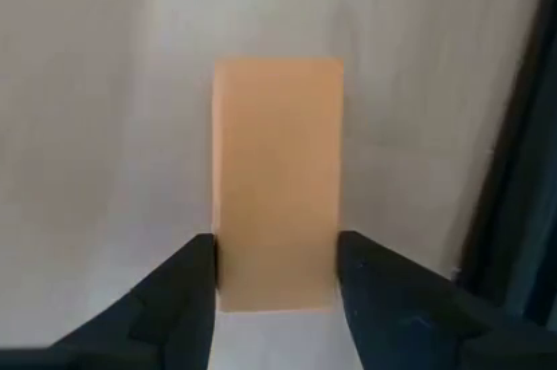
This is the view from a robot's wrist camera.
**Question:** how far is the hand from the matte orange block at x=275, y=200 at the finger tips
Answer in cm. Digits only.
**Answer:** 2.0

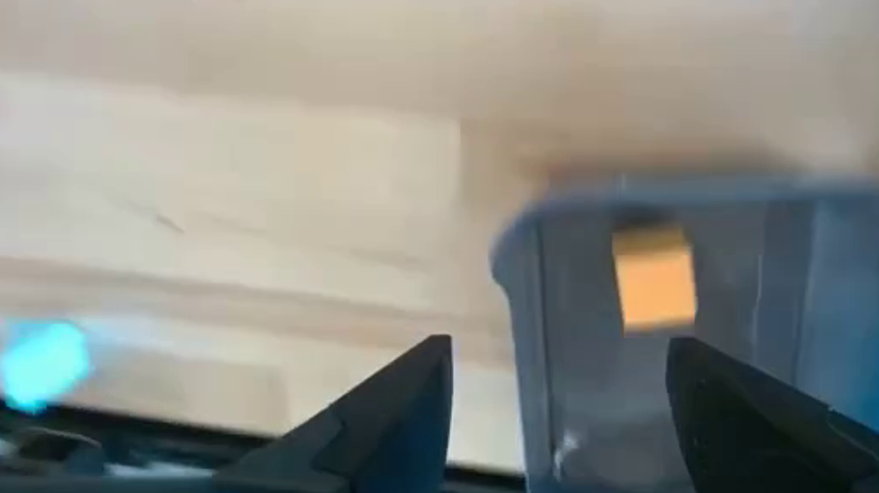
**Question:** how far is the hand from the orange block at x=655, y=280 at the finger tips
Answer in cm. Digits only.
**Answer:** 13.0

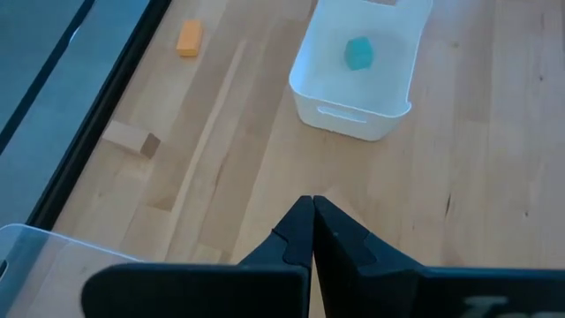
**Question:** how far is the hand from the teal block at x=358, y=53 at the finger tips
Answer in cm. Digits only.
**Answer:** 35.0

